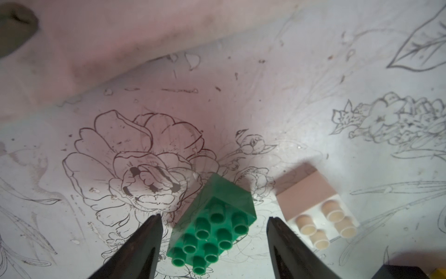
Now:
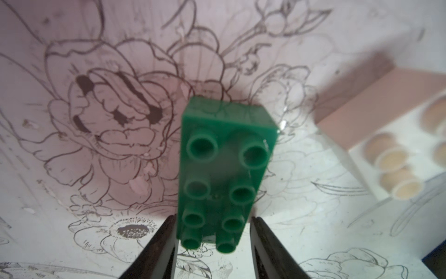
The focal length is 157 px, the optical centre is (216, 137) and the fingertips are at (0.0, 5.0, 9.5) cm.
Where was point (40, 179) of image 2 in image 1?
[90, 222]
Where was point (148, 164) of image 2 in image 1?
[167, 215]
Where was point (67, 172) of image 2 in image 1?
[110, 217]
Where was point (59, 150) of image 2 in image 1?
[108, 205]
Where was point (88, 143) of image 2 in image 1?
[129, 201]
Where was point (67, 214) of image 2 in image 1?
[103, 245]
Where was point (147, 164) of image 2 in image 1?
[167, 214]
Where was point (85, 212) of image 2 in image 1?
[117, 244]
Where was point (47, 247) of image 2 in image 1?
[80, 269]
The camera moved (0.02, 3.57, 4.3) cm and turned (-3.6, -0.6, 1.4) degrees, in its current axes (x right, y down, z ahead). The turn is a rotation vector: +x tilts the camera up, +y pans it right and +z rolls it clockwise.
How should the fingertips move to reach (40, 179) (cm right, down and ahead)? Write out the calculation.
Same point in image 1: (90, 222)
Lens distortion: small
Without the rotation = (90, 222) rotated by (3.6, 0.6, -1.4) degrees = (98, 212)
Disparity in x = 98 - 40 = 58 px
Pixels from centre = 98 - 216 = -118 px
Depth = (focal length · move right - pixels from centre · move ahead) / disparity = (157 · 0.02 - (-118) · 4.3) / 58 = (3.14 - (-507.4)) / 58 = 510.54 / 58 = 8.8 cm
Right of the camera ≈ -9.9 cm
Down from the camera ≈ 2.2 cm
Offset = (right, down, depth) - fingertips = (-9.9, 2.2, 8.8) - (0.0, 5.0, 9.5) = (-9.9, -2.8, -0.7) cm
Between the fingers? no
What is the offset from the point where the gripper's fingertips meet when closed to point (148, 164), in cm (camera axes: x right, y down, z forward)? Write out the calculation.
Same point in image 1: (167, 215)
Lens distortion: small, but non-square pixels can throw off triangulation
Depth by eye ≈ 8.1 cm
Right of the camera = (x - centre x) · depth / focal length = (148 - 216) · 8.1 / 157 = -3.5 cm
Down from the camera = (y - centre y) · depth / focal length = (164 - 137) · 8.1 / 157 = 1.4 cm
Offset = (right, down, depth) - fingertips = (-3.5, 1.4, 8.1) - (0.0, 5.0, 9.5) = (-3.5, -3.6, -1.4) cm
Between the fingers? no
